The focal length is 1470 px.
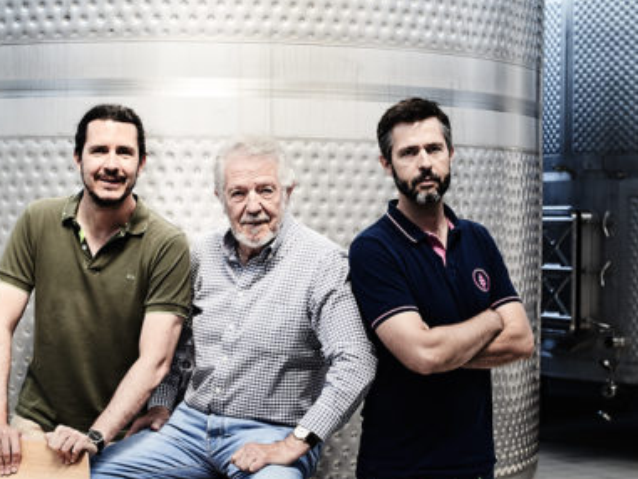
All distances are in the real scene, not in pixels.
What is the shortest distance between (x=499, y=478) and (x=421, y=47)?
1.31 metres

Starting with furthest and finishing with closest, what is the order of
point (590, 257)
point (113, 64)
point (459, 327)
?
1. point (590, 257)
2. point (113, 64)
3. point (459, 327)

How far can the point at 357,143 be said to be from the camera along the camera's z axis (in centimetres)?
409

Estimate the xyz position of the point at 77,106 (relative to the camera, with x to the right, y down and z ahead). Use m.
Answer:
(-0.66, -0.36, 3.98)

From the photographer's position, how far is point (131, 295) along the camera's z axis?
3644 mm

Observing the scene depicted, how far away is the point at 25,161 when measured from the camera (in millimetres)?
4018

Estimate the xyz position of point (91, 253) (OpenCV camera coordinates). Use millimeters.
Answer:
(-575, 36, 3686)

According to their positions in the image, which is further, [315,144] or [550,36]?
[550,36]

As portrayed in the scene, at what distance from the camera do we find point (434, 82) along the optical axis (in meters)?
4.22

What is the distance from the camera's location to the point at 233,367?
11.7ft

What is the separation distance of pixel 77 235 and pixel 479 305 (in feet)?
3.39

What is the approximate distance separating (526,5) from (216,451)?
1818mm

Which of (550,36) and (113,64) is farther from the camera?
(550,36)

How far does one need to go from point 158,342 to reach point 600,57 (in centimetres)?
560

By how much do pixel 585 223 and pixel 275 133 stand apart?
4827mm

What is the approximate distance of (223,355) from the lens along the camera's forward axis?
3600 mm

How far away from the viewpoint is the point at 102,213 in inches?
144

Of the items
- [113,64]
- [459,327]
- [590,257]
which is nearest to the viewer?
[459,327]

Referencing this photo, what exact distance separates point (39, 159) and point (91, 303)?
55cm

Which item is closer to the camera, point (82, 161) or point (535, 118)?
point (82, 161)

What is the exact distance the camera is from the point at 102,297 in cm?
365

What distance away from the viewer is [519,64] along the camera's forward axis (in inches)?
179

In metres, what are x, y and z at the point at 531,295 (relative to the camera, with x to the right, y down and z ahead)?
(0.67, 0.18, 4.63)
